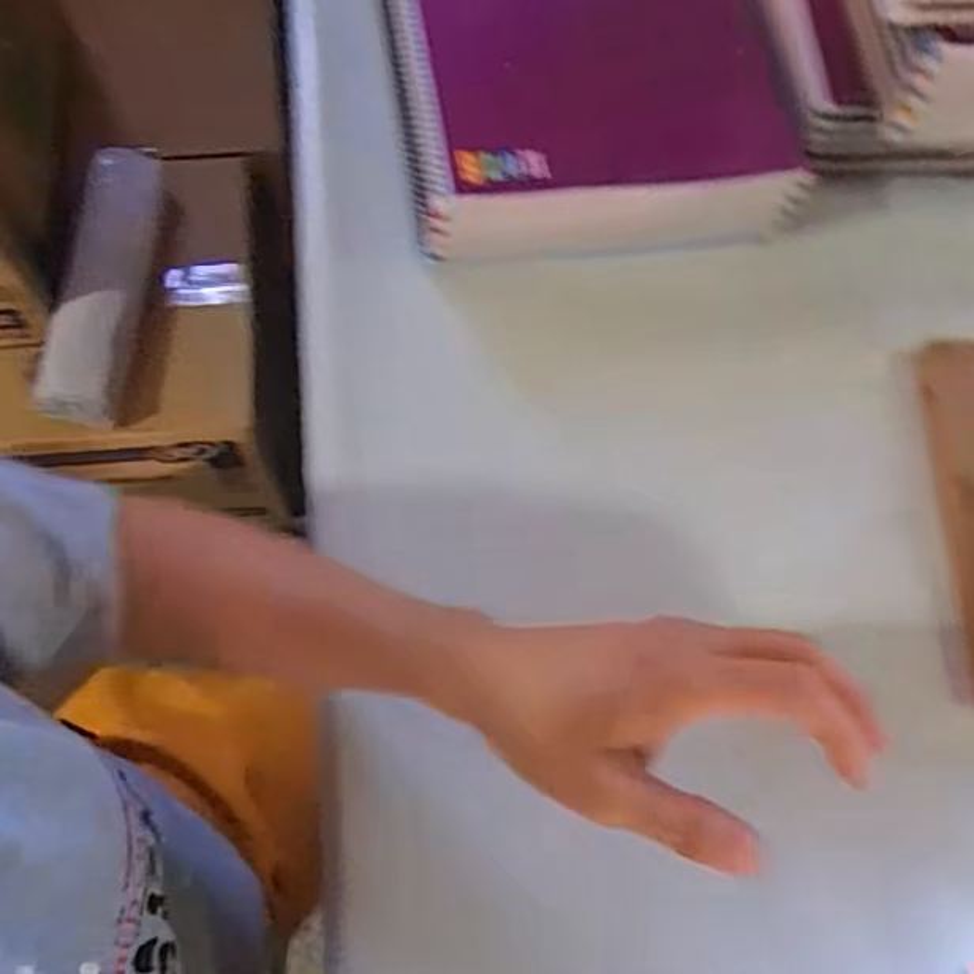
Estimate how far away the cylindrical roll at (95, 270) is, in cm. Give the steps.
Edges: (138, 148), (70, 422)
Actual span ≈ 27.9 cm
Span in pixels = sqrt((138 - 70)^2 + (422 - 148)^2) = 282 px
Focal length ≈ 950 px
Distance = focal length * actual span / span in pixels = 950 * 27.9 / 282 = 94.0 cm
